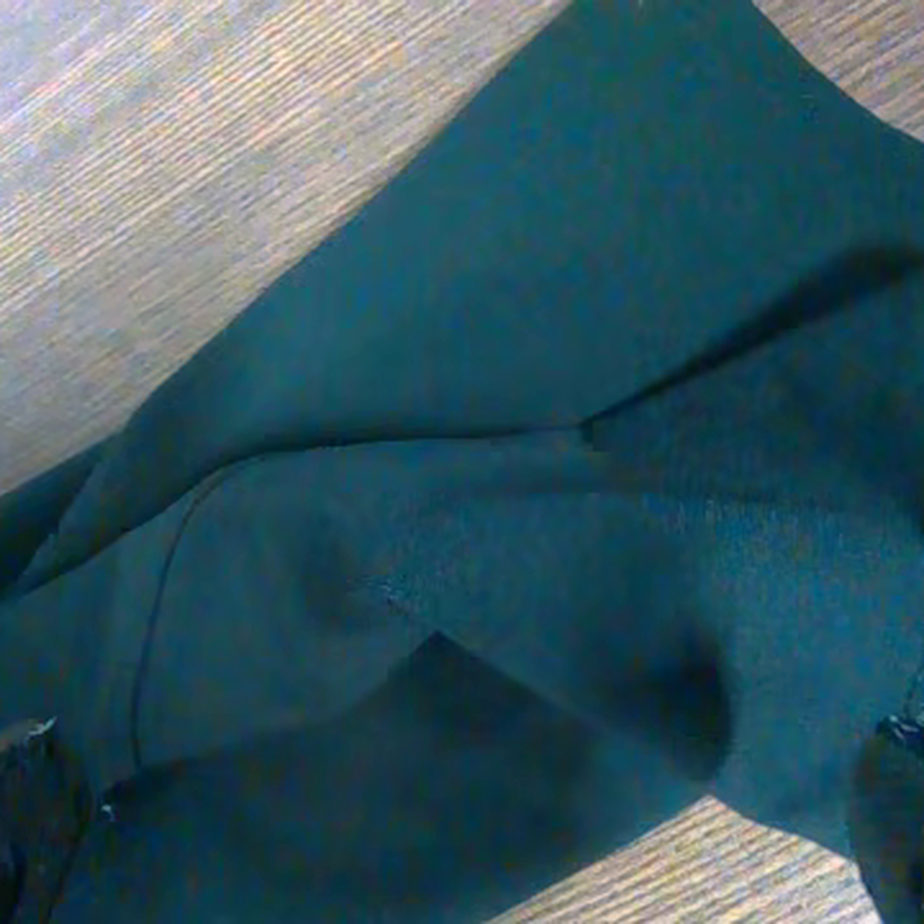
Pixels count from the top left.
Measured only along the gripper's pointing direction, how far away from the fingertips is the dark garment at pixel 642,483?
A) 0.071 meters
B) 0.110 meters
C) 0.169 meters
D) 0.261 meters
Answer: A) 0.071 meters
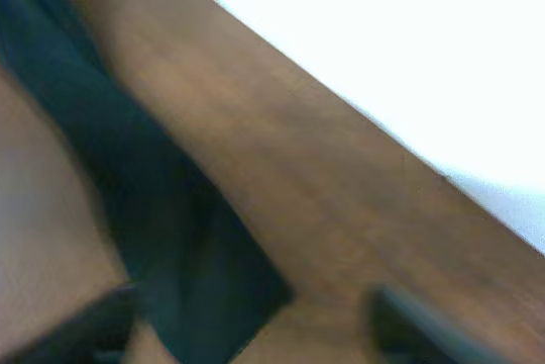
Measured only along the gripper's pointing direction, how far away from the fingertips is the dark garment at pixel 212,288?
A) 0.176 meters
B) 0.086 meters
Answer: B) 0.086 meters
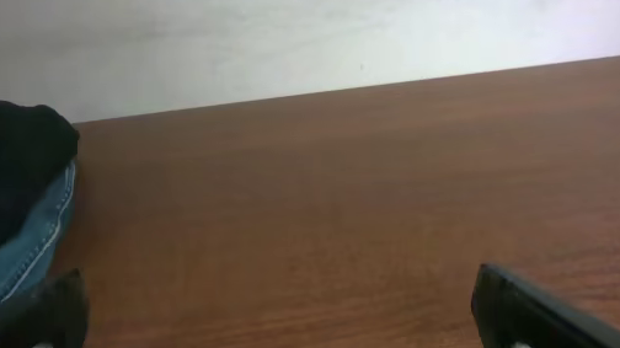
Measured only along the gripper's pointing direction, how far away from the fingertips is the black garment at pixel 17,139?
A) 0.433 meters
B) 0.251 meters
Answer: B) 0.251 meters
